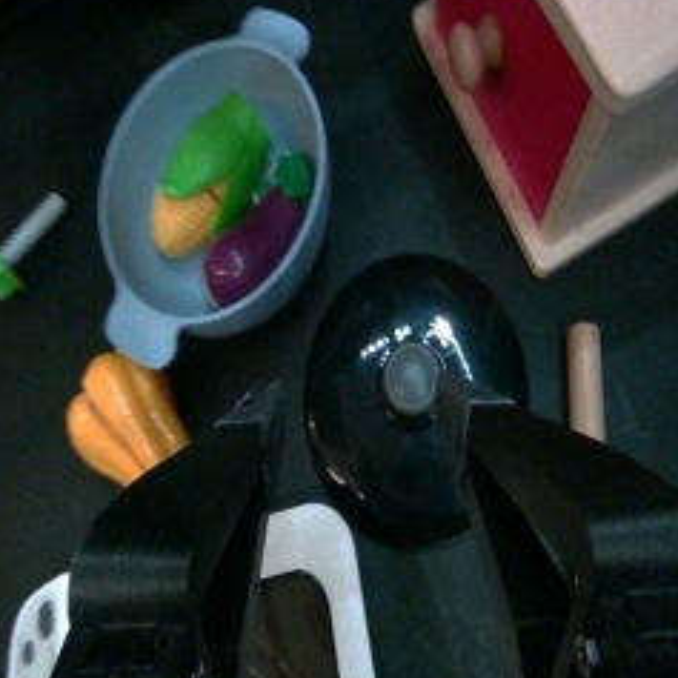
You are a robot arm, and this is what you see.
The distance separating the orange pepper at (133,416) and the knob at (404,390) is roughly 13.1 centimetres.
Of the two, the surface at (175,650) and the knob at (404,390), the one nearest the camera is the surface at (175,650).
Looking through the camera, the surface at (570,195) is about 19.9 centimetres away.
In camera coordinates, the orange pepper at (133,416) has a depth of 21.6 centimetres.
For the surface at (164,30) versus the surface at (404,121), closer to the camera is the surface at (404,121).
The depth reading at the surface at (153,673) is 6.6 centimetres.
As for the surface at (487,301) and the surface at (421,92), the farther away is the surface at (421,92).
